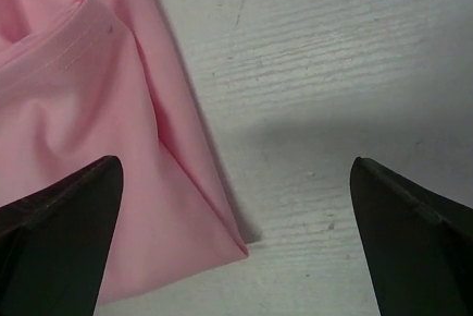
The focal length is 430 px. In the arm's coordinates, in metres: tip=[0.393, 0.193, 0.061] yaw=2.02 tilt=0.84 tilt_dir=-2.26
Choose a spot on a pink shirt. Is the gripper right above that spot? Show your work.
Pink shirt: pixel (40, 56)
Going straight down, the gripper lands at: (279, 133)
Offset right in the image ≈ -0.106 m
Offset up in the image ≈ 0.036 m
Image right, in the arm's axes = (cos(yaw), sin(yaw)) = (cos(2.02), sin(2.02)) = (-0.434, 0.901)
Image up, in the arm's axes = (-sin(yaw), cos(yaw)) = (-0.901, -0.434)
Move = offset right × image right + offset up × image up = -0.106 × (-0.434, 0.901) + 0.036 × (-0.901, -0.434) = (0.014, -0.111) m
Goal = tip + move = (0.393, 0.193) + (0.014, -0.111) = (0.407, 0.082) m
Distance to move = √(0.014² + (-0.111)²) = 0.112 m
Lined up (within 0.02 m)? 0.112 ≥ 0.02, so no
